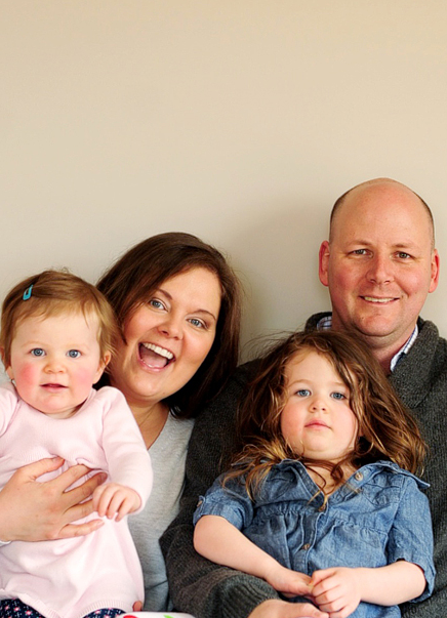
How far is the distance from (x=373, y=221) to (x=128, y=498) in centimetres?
76

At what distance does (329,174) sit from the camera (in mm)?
2192

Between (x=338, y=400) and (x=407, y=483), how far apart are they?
182mm

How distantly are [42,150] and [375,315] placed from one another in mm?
829

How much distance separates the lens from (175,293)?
1880mm

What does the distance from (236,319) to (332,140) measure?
480mm

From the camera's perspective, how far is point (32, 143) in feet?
7.18

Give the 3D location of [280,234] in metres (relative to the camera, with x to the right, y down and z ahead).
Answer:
(0.13, -0.17, 2.21)

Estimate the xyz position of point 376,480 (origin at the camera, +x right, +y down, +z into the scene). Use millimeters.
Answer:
(262, 292, 1713)

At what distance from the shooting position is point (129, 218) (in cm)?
220

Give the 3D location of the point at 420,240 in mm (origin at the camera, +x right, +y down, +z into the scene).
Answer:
(395, -138, 1974)

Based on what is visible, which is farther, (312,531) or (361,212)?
(361,212)

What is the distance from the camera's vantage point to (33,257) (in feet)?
7.24

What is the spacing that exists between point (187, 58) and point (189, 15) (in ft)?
0.32

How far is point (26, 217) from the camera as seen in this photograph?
86.6 inches

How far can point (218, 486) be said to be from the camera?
175cm

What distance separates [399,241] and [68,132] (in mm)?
777

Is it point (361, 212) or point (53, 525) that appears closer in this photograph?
point (53, 525)

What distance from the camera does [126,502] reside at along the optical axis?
1566mm

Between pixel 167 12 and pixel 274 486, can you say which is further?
pixel 167 12

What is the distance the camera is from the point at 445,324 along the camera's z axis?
86.5 inches
